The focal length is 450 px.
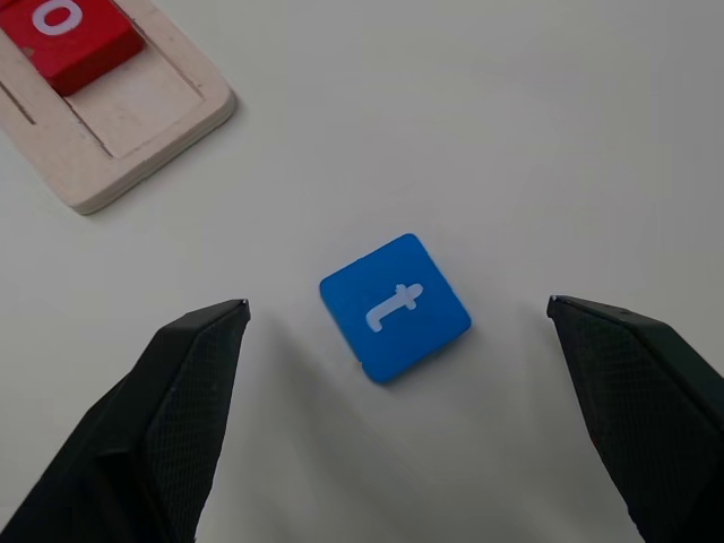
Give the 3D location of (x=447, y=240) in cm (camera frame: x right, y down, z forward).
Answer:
(2.7, -0.9, 13.0)

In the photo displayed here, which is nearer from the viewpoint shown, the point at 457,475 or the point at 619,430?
the point at 619,430

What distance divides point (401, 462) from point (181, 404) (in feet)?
0.220

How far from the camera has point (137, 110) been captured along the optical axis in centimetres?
14.1

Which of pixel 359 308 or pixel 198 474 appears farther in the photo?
pixel 359 308

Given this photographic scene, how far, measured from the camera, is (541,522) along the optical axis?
0.351ft

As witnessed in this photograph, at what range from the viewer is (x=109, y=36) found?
139mm

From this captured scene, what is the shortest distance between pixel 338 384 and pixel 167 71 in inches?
4.52

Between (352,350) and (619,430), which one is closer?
(619,430)

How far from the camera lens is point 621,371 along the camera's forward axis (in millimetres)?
75

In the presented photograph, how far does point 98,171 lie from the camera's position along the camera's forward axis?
0.447ft

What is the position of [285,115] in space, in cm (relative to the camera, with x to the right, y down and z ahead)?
(-2.3, -5.0, 14.4)

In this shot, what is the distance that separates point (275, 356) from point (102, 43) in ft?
0.370

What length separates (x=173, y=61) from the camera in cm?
14.5

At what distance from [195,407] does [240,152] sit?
3.69 inches

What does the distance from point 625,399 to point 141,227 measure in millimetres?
131

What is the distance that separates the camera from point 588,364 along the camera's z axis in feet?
0.284

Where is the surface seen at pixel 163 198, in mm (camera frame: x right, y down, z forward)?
(-60, -22, 138)

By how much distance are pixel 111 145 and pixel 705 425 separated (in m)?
0.158

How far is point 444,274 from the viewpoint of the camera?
0.126m

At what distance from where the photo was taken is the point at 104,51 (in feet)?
0.459
